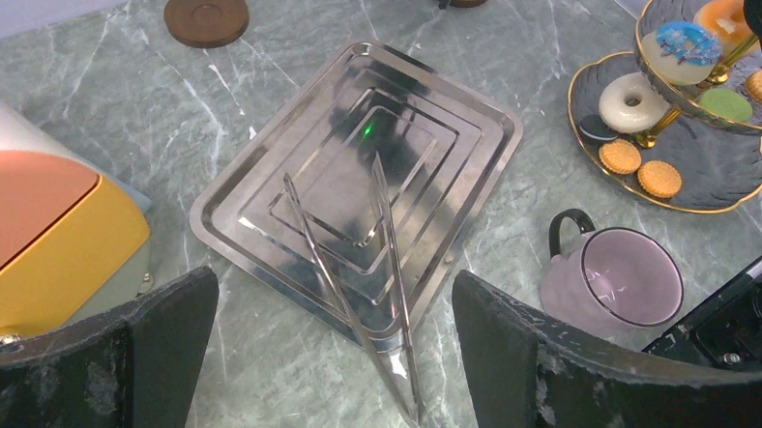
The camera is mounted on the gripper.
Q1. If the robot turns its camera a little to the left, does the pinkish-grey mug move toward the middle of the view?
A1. no

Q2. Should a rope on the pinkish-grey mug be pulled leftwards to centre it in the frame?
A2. yes

